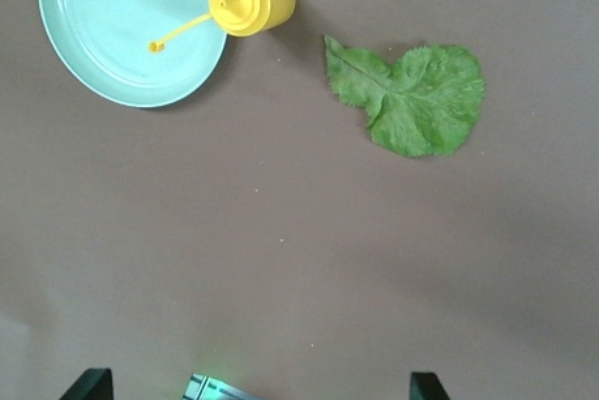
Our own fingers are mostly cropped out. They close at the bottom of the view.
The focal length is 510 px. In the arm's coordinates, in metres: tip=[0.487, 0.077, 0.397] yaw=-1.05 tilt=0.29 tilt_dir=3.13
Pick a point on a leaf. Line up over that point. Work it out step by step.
Leaf: at (422, 100)
Spot straight below the gripper: (342, 122)
Gap right in the picture ≈ 0.080 m
Gap up in the picture ≈ 0.027 m
Picture right, in the arm's axes = (cos(yaw), sin(yaw)) = (cos(-1.05), sin(-1.05)) = (0.498, -0.867)
Picture up, in the arm's axes = (-sin(yaw), cos(yaw)) = (0.867, 0.498)
Move = gap right · picture right + gap up · picture up = 0.080 · (0.498, -0.867) + 0.027 · (0.867, 0.498) = (0.063, -0.056) m
New position = tip + move = (0.487, 0.077) + (0.063, -0.056) = (0.550, 0.021) m
Length of the move = √(0.063² + (-0.056)²) = 0.084 m
Lined up before the move (within 0.02 m)? 0.084 ≥ 0.02, so no
